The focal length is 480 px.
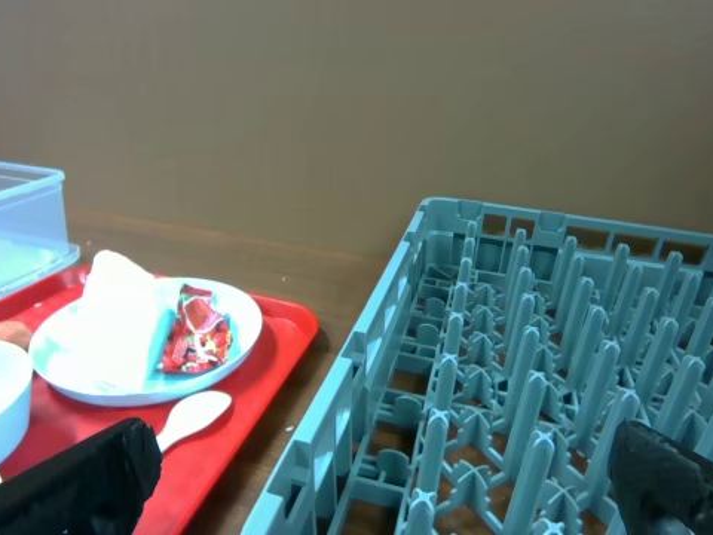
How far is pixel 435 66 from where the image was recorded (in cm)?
53.4

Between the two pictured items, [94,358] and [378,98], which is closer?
[94,358]

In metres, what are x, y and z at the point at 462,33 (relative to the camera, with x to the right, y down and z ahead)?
(0.115, -0.253, 0.514)

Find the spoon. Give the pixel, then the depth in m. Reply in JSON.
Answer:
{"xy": [193, 419], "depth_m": 0.352}

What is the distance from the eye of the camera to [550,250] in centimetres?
55.6

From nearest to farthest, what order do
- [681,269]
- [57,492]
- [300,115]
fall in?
1. [57,492]
2. [681,269]
3. [300,115]

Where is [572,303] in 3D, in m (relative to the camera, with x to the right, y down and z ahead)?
(0.204, 0.034, 0.442)

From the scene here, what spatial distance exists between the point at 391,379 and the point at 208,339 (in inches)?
6.54

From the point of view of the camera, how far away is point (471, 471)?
28.7 centimetres

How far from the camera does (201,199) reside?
27.05 inches

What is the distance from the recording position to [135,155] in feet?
2.257

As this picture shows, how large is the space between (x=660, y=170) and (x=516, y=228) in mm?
166

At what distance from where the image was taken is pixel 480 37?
0.510 metres

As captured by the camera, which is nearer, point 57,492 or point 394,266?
point 57,492

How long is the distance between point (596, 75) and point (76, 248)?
2.063 ft

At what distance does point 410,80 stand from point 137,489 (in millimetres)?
534

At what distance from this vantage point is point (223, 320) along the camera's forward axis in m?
0.459

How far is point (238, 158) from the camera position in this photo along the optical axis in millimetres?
646
